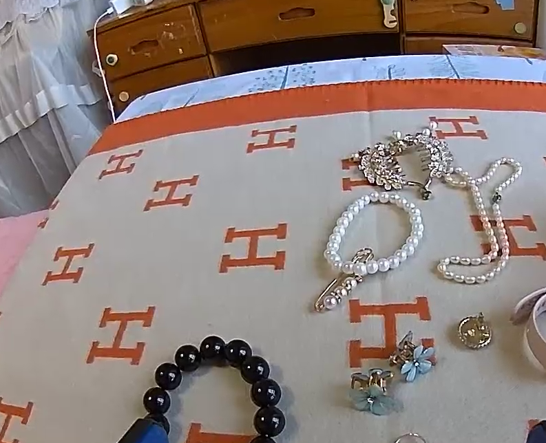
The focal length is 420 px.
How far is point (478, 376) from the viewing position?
0.184m

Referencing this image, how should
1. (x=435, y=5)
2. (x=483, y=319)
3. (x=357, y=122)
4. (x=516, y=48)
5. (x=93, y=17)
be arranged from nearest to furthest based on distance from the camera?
(x=483, y=319) → (x=357, y=122) → (x=516, y=48) → (x=435, y=5) → (x=93, y=17)

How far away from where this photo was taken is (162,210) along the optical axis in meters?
0.359

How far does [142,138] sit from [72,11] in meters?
1.003

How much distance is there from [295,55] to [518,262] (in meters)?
0.981

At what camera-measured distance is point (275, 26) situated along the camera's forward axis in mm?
1007

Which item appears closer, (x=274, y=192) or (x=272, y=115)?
(x=274, y=192)

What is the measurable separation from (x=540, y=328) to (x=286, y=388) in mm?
145

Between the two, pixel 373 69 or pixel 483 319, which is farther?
pixel 373 69

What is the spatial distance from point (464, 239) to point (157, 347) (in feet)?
0.686

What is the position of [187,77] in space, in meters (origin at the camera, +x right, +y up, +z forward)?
(-0.248, 0.412, 1.138)

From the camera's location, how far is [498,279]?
22.6 centimetres

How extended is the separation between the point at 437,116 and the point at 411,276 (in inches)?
8.17

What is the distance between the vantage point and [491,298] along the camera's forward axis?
218 millimetres

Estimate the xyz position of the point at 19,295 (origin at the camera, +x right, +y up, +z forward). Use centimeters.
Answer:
(-23.2, -5.3, 33.0)

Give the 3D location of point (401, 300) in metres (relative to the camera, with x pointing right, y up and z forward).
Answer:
(0.073, -0.044, 0.232)

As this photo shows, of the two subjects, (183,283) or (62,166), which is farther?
(62,166)

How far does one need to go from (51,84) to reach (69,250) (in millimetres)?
1001

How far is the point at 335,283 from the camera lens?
0.251 m

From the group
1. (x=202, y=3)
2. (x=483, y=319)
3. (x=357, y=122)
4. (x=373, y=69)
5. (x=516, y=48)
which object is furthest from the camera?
(x=202, y=3)

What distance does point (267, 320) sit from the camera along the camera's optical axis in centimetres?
24.4

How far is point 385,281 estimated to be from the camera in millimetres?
246

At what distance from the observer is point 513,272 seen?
0.227 metres
